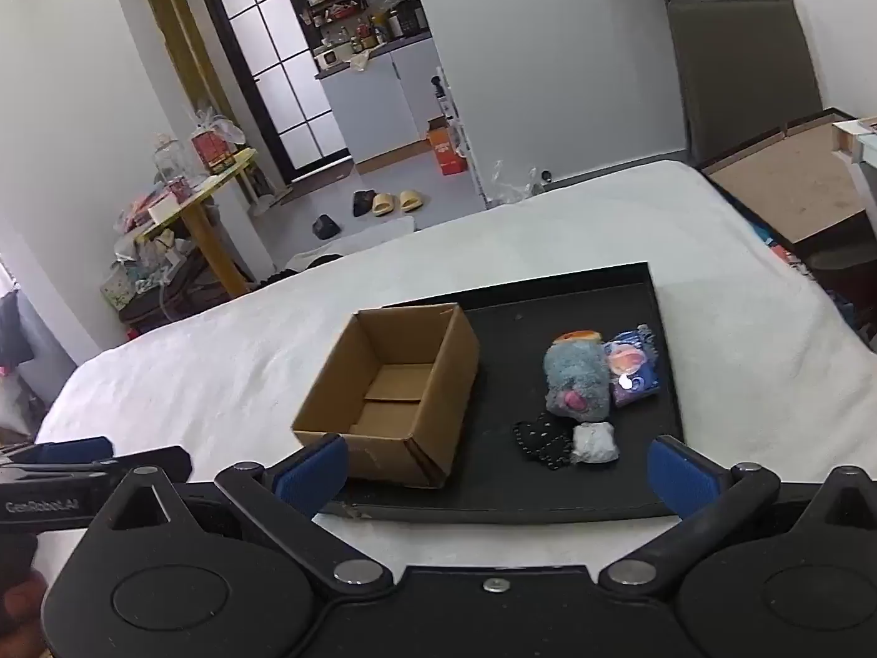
which is smaller irl, the grey plush toy or the cardboard box at pixel (391, 388)
The grey plush toy
Going by the photo, to move the grey plush toy to where the cardboard box at pixel (391, 388) is, would you go right or left?
Left
